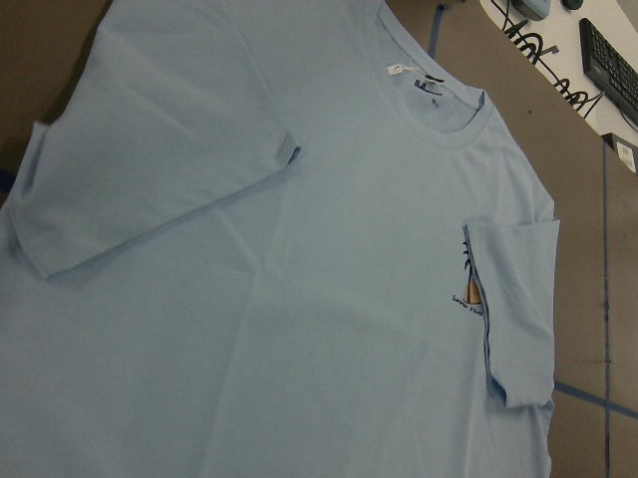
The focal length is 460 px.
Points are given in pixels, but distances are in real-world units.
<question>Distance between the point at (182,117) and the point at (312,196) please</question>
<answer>About 104mm apart.</answer>
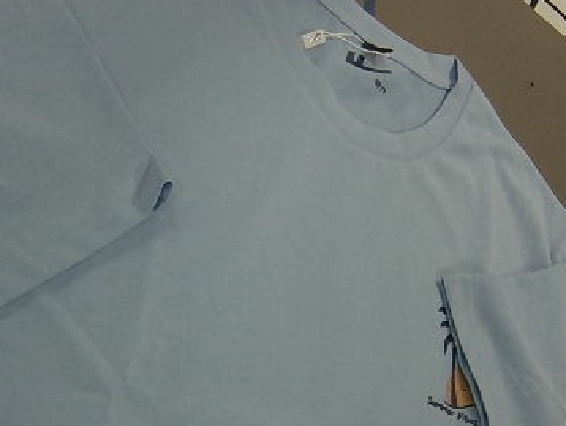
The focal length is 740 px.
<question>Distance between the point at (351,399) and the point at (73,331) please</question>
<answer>About 160mm apart.</answer>
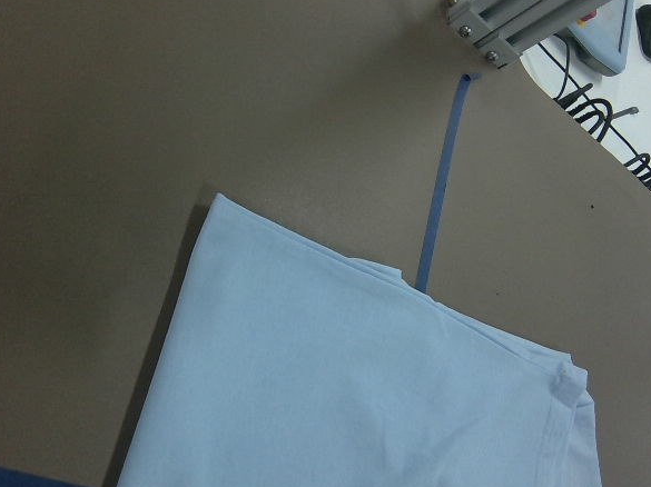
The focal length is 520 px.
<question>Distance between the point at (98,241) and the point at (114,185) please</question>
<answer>About 28mm apart.</answer>
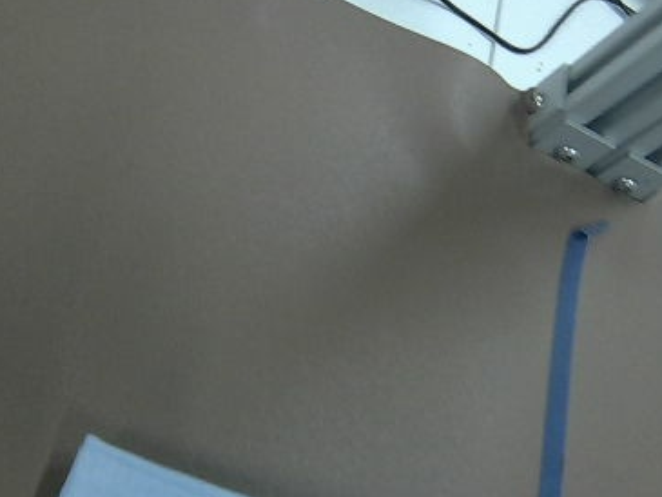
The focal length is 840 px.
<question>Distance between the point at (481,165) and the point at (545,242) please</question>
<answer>About 41mm apart.</answer>
